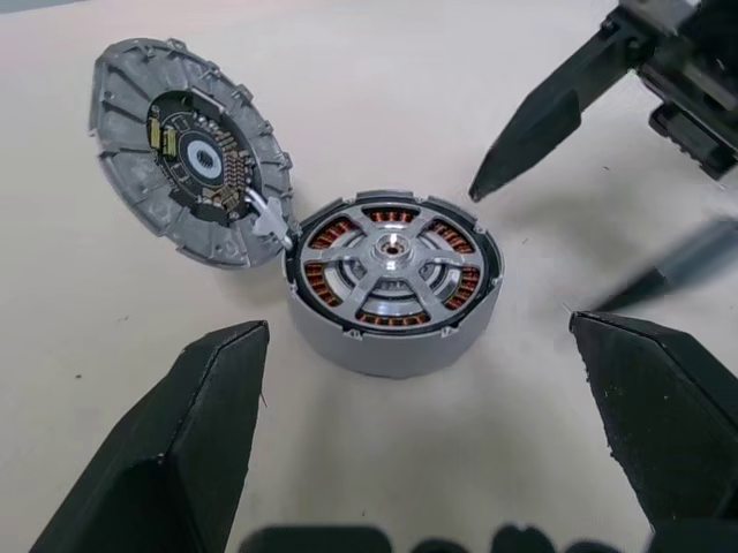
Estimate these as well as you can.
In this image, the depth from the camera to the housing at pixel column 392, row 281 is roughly seven inches.
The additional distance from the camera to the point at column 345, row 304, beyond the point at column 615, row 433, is three inches.
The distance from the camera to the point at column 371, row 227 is eight inches.
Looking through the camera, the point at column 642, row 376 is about three inches away.
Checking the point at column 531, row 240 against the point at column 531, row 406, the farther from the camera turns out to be the point at column 531, row 240.
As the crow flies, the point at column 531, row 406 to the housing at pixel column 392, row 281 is three inches.
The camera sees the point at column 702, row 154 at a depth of six inches.
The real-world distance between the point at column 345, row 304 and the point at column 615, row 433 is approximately four inches.
